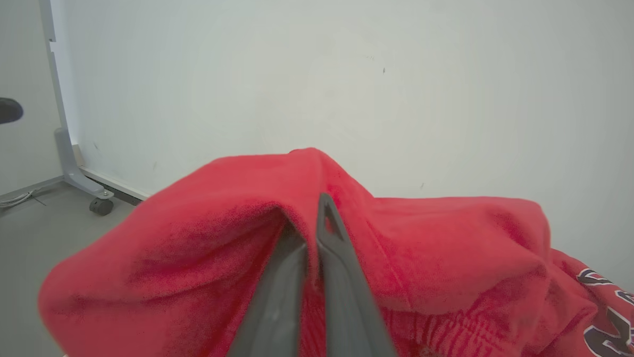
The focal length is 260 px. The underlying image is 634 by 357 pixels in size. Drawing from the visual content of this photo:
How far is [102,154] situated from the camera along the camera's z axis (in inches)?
34.47

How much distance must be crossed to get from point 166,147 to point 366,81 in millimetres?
598

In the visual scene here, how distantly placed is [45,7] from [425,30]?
0.989 m

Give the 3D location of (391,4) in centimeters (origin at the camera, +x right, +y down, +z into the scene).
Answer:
(13.3, -31.1, 47.1)

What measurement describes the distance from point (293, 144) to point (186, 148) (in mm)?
336

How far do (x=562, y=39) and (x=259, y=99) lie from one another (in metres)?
0.575

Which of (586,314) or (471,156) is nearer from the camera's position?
(586,314)

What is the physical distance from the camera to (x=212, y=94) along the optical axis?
660 mm

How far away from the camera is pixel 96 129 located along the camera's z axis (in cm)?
84.8

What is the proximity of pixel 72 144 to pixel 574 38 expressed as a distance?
1.318 m

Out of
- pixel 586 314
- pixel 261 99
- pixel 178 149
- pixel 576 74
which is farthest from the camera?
pixel 178 149

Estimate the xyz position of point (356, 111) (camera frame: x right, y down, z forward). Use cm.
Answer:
(8.3, -14.0, 55.4)

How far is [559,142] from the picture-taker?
1.449 feet

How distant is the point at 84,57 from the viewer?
76.6 centimetres

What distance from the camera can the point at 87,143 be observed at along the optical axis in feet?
2.909

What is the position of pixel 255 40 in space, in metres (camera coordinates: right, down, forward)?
(-0.133, -0.299, 0.579)

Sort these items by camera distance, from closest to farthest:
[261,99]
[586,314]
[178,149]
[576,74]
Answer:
[586,314], [576,74], [261,99], [178,149]

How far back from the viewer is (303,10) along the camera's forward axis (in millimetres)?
526

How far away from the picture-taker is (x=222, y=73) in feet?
2.072

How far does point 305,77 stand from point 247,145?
8.88 inches

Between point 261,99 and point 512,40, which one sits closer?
point 512,40

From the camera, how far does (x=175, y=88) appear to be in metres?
0.691

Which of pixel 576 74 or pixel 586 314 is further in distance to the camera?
pixel 576 74
